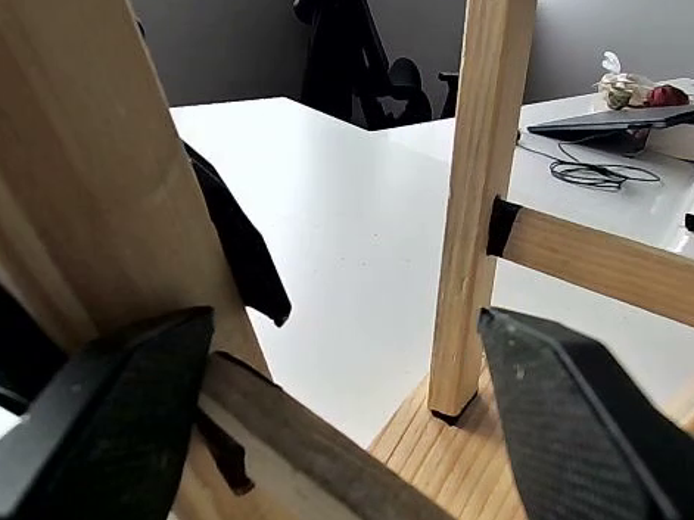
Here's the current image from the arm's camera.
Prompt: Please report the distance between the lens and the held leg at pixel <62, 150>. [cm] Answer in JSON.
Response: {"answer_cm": 7.3}

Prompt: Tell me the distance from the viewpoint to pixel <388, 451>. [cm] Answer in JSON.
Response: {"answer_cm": 21.7}

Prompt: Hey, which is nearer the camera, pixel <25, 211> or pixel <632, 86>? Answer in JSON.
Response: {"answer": "pixel <25, 211>"}

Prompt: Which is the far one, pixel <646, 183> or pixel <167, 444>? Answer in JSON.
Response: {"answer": "pixel <646, 183>"}

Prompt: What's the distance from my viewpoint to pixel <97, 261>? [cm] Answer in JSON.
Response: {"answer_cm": 8.0}

